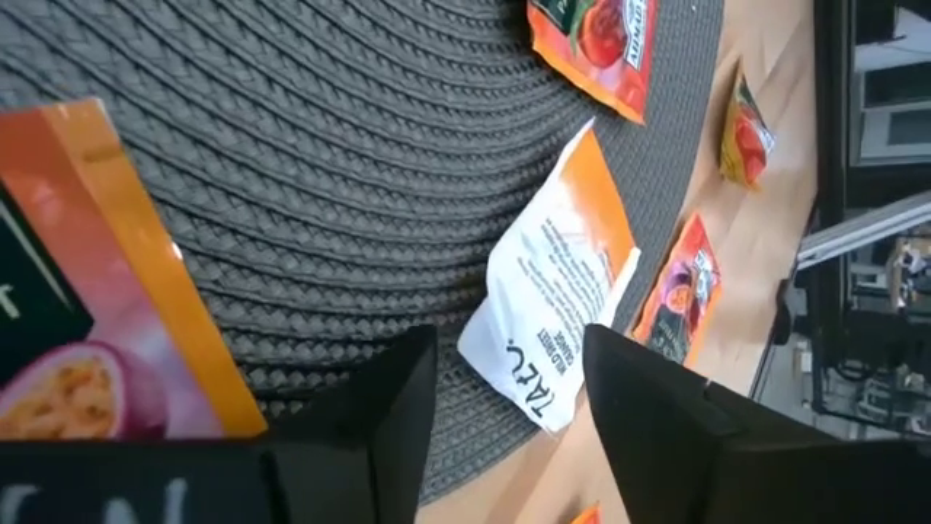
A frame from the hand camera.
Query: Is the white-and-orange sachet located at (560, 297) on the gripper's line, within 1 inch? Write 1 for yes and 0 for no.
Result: 1
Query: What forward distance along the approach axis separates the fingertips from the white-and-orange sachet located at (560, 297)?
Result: 0.9 inches
